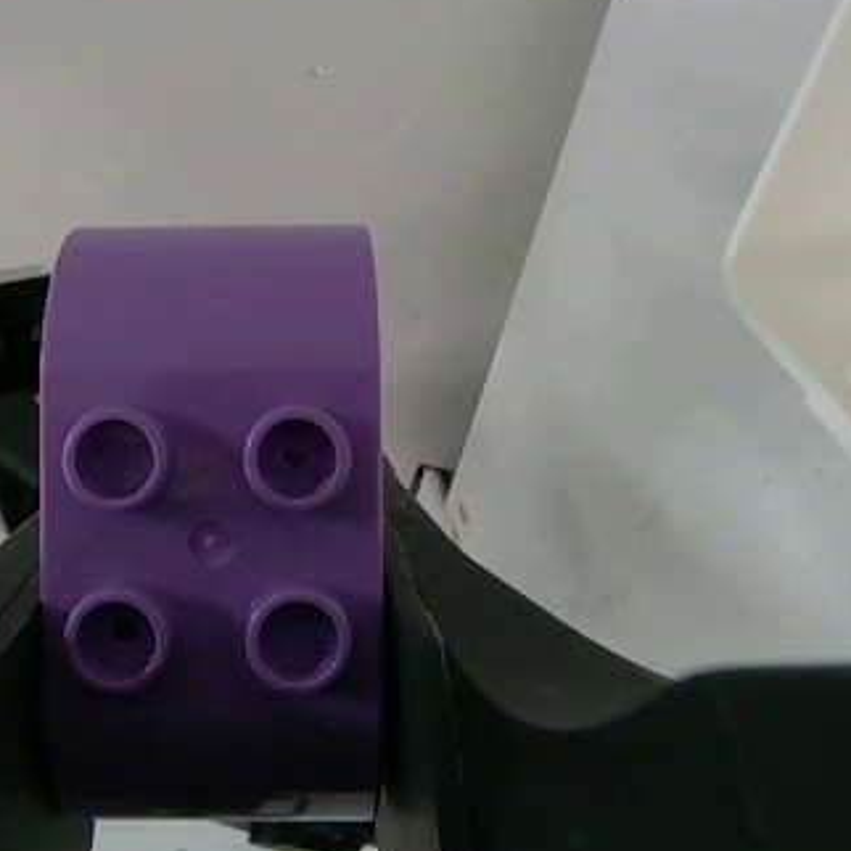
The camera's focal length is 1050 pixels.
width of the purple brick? 3.1 cm
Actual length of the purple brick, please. 5.7 cm
